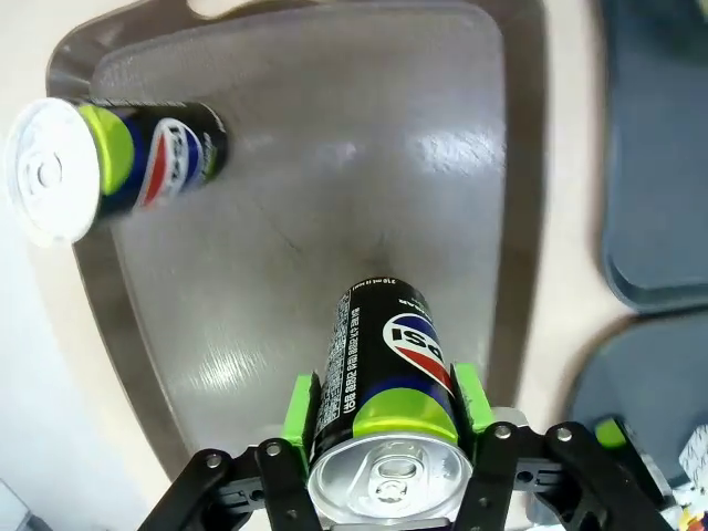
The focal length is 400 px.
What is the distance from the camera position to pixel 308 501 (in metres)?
0.09

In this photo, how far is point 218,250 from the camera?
0.776 feet

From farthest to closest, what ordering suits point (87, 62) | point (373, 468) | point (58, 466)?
point (58, 466) → point (87, 62) → point (373, 468)

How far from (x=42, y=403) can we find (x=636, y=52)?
1.958 ft

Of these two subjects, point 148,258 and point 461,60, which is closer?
point 461,60

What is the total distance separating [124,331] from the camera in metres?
0.26

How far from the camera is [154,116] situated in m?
0.13

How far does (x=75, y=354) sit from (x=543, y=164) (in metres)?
0.38

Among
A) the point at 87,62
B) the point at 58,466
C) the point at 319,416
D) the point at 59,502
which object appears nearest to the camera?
the point at 319,416

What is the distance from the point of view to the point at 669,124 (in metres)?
0.19

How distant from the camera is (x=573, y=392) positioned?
270 mm

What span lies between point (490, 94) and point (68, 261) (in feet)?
1.01

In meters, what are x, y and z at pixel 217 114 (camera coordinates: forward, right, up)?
(0.204, -0.076, 0.087)

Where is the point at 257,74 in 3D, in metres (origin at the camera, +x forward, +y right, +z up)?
(0.194, -0.052, 0.106)

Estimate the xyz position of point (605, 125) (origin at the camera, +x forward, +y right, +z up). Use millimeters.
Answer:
(194, 149, 86)

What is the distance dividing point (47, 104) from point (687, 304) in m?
0.40

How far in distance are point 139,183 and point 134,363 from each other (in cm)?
19.5

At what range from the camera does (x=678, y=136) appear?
0.19 metres

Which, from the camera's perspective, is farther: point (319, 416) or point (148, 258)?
point (148, 258)

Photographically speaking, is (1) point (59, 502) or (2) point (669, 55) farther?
(1) point (59, 502)

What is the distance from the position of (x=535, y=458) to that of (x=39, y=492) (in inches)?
29.32

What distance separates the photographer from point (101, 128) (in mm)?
102

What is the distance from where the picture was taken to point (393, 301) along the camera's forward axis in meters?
0.18
